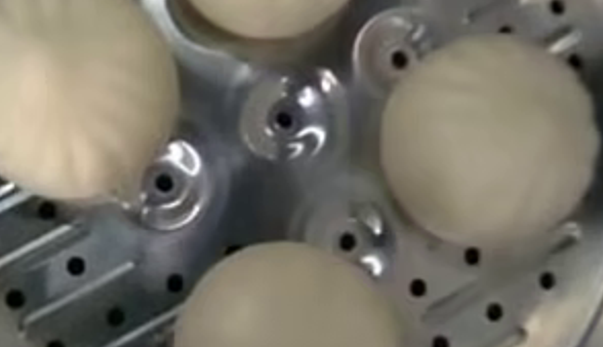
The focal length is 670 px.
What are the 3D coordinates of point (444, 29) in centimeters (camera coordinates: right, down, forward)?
(5.3, -5.4, 26.2)

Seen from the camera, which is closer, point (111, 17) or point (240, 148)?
point (111, 17)

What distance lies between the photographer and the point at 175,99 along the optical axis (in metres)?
0.231

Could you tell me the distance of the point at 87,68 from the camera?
20.5cm

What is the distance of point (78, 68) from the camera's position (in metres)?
0.204

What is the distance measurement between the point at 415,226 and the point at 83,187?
121mm

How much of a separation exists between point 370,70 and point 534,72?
63 mm

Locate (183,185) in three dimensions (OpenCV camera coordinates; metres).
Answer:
(-0.044, 0.005, 0.246)

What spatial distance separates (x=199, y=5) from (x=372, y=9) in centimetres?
6.7

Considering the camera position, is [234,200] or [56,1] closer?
[56,1]

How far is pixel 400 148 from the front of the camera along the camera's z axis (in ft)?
0.780

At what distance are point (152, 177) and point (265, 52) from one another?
0.063m

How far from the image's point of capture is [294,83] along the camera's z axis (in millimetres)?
257

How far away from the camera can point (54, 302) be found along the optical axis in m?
0.235

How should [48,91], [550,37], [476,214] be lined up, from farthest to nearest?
[550,37] > [476,214] > [48,91]

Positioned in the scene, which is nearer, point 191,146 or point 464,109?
point 464,109

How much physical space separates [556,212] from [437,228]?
3.9cm

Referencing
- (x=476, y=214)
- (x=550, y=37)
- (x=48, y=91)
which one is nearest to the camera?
(x=48, y=91)

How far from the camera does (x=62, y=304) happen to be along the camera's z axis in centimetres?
23.6

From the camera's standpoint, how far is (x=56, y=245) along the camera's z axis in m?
0.238

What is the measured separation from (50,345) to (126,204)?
59mm

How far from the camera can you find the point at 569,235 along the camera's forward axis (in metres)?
0.252

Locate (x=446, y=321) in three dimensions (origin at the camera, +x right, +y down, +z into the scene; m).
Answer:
(0.053, 0.055, 0.252)
